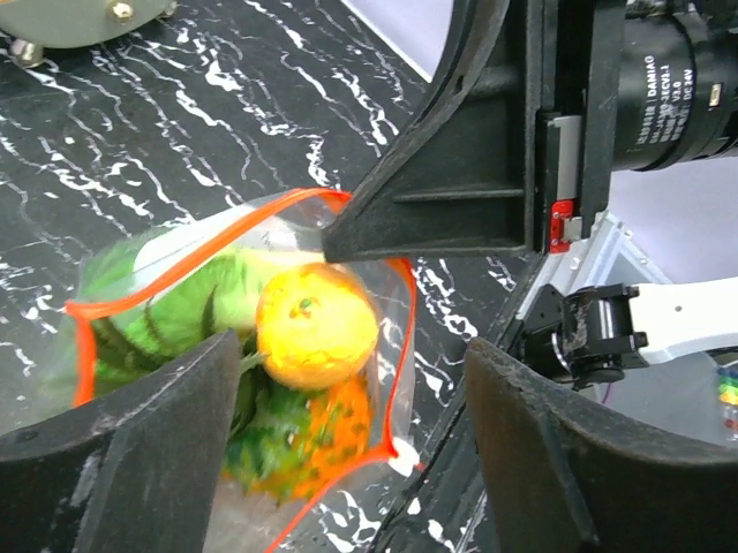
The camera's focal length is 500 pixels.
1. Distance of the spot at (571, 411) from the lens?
Depth: 87mm.
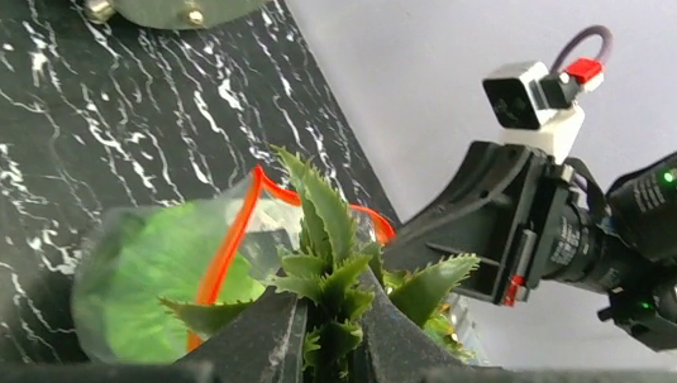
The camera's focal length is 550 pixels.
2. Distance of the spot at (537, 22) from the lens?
Depth: 754mm.
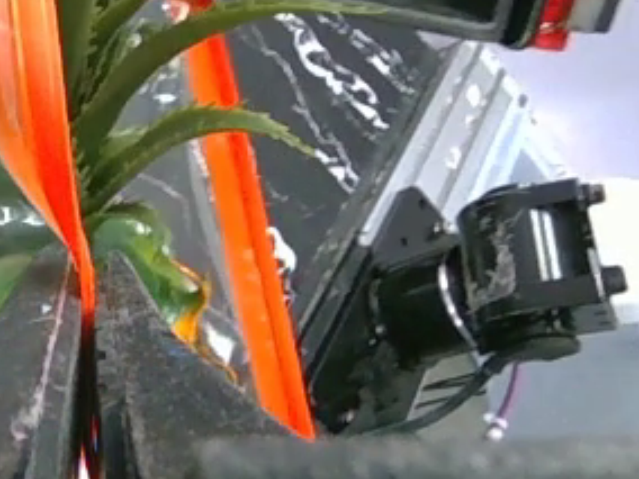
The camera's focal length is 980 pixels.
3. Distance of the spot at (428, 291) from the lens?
Depth: 582mm.
